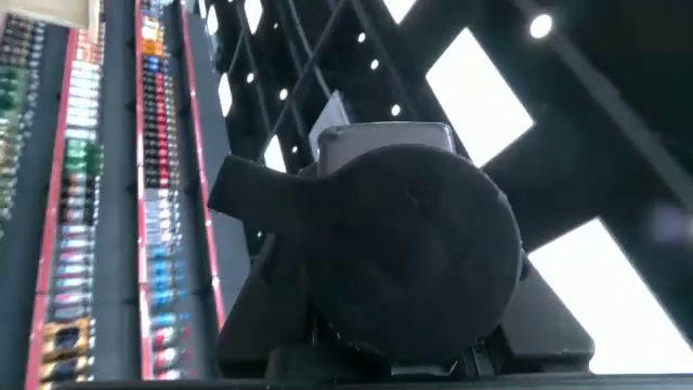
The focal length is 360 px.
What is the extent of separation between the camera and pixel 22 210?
2.068 m

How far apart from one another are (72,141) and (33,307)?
1.105 meters

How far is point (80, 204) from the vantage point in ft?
7.508

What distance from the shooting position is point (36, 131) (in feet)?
7.519

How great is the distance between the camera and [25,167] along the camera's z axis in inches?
85.59

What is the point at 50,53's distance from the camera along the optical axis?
101.36 inches

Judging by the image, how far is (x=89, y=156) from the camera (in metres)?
2.442

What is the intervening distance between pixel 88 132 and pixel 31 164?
0.411 m

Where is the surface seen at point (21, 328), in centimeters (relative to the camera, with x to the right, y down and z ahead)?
(-169.8, 71.5, 184.9)

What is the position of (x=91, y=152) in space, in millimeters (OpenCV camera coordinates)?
(-1775, -280, 2468)

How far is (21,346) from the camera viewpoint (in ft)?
5.977

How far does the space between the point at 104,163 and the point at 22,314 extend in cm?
105.6

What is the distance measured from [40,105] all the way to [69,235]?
0.944m

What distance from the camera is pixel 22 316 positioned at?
187.0cm

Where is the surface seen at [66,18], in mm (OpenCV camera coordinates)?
(-720, -447, 913)

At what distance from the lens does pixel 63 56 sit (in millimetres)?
2621
